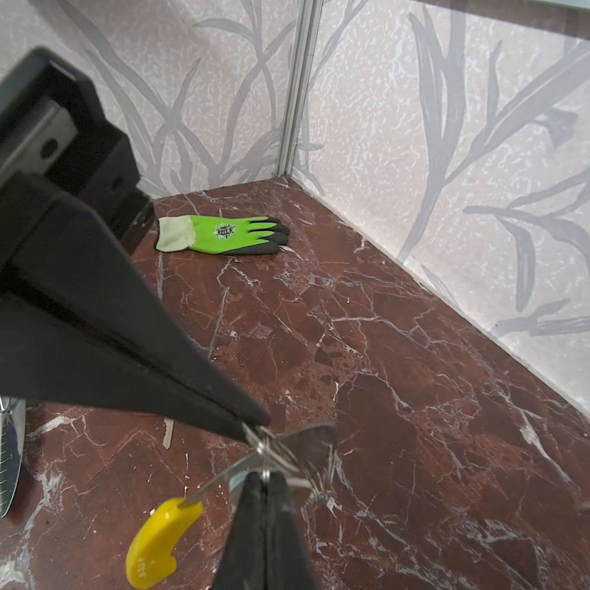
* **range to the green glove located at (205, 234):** 60.0 centimeters
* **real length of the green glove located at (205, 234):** 23.1 centimeters
